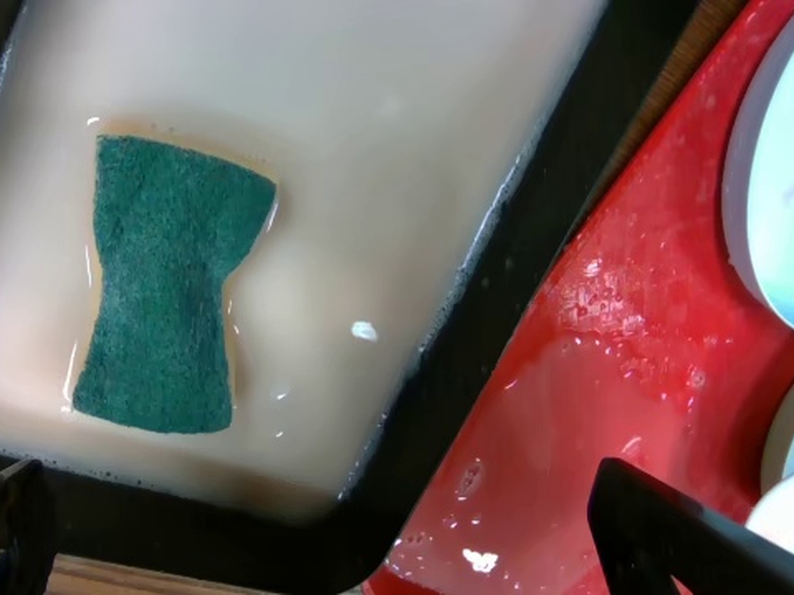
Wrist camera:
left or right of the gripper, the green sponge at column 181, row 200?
Left.
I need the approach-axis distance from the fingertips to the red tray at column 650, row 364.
15.0 centimeters along the approach axis.
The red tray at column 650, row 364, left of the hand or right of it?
Going by the photo, right.
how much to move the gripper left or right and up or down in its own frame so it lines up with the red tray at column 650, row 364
The gripper should go 16.1 centimeters to the right and 7.1 centimeters down.
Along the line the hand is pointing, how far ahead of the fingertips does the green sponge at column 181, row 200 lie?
That'd be 10.4 centimeters.
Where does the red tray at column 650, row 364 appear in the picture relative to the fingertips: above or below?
The red tray at column 650, row 364 appears above the fingertips in the picture.
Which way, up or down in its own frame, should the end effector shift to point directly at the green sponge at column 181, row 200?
Move the gripper up.
